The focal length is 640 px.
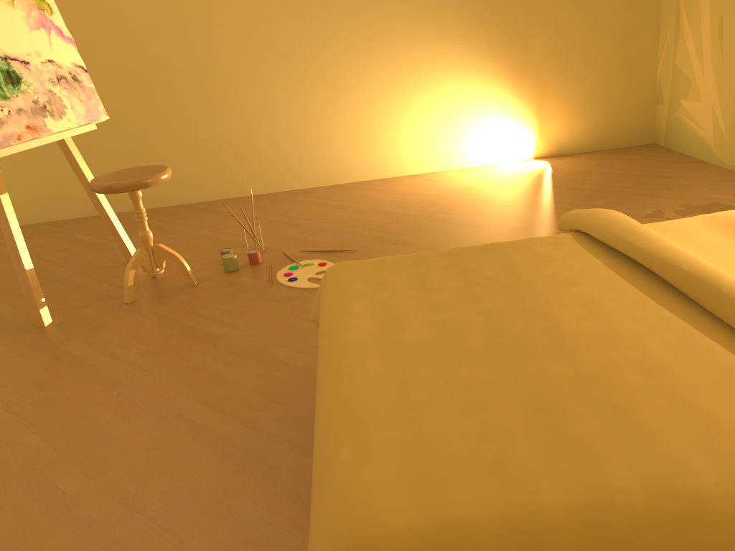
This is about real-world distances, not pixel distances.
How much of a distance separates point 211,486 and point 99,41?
353cm

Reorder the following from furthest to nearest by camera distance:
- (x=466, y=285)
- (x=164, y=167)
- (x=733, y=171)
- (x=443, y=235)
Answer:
(x=733, y=171), (x=443, y=235), (x=164, y=167), (x=466, y=285)

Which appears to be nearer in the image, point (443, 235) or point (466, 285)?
point (466, 285)

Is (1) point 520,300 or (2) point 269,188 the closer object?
(1) point 520,300

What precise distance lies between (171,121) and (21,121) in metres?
1.64

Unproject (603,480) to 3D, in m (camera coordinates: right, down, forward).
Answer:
(0.32, 0.28, 0.87)

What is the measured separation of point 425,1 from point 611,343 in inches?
139

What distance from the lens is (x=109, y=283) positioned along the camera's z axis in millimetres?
3151

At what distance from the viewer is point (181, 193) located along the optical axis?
453cm

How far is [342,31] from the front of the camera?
4206mm

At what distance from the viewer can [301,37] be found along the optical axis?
4206mm

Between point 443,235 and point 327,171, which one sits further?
point 327,171

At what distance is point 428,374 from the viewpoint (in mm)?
1175

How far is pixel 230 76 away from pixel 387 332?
339 cm

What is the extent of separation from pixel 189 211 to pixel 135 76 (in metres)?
0.95

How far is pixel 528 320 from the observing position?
1.34 m

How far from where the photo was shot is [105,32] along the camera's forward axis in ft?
13.5

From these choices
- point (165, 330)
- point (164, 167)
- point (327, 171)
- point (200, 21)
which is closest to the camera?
point (165, 330)

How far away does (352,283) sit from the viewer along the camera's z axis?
1.64 m

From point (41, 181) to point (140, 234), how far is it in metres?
2.04

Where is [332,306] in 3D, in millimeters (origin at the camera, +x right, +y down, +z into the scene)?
(-84, 75, 1535)

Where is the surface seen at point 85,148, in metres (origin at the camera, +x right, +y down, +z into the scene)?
(-1.94, -0.87, 4.38)

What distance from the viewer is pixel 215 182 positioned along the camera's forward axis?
178 inches
